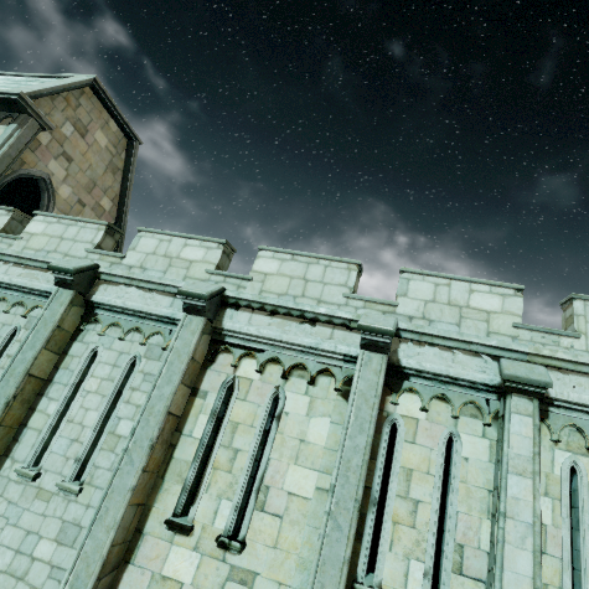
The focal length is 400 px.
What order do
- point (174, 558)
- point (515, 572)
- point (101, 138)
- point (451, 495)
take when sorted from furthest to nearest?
point (101, 138), point (174, 558), point (451, 495), point (515, 572)

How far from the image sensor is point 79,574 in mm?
6668

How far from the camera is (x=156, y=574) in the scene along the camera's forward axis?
693 cm

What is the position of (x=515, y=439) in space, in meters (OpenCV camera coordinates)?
(3.58, 2.33, 6.27)

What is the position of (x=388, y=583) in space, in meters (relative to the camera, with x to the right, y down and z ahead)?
(1.45, 4.32, 6.17)

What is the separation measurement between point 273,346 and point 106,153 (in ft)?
43.2

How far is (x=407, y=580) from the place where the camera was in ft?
20.1

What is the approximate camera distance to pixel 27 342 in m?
8.79

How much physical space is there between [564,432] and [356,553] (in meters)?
3.94

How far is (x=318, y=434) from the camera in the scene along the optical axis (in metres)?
7.31

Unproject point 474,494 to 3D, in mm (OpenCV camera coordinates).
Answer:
(2921, 3198, 6380)

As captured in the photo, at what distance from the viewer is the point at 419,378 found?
723 centimetres

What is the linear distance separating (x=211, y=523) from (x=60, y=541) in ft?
8.62

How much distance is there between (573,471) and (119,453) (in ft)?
26.0

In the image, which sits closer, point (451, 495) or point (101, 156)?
point (451, 495)

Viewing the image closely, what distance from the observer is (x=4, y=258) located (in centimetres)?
1037

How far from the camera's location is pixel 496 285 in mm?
7493

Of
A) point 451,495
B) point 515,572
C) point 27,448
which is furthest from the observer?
point 27,448

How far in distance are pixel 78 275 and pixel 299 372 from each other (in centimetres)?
531

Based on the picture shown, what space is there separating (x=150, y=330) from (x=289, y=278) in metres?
3.19

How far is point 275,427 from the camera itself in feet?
24.6

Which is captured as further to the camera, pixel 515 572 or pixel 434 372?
pixel 434 372

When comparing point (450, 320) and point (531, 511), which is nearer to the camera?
point (531, 511)
